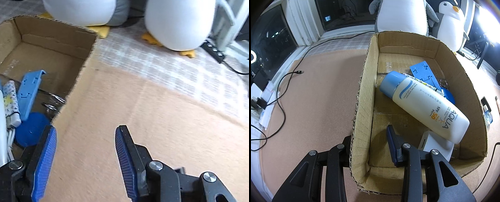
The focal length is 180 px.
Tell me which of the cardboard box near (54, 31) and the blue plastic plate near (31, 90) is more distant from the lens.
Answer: That's the cardboard box.
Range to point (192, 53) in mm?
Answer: About 326mm from the camera.
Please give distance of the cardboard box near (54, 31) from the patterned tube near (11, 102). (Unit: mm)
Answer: Somewhere around 129mm.
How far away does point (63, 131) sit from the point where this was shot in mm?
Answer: 220mm.
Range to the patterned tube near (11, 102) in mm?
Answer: 206mm or so.
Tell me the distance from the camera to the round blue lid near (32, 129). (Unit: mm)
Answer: Looks like 204mm.
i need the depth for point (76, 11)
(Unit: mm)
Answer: It's about 274mm away.
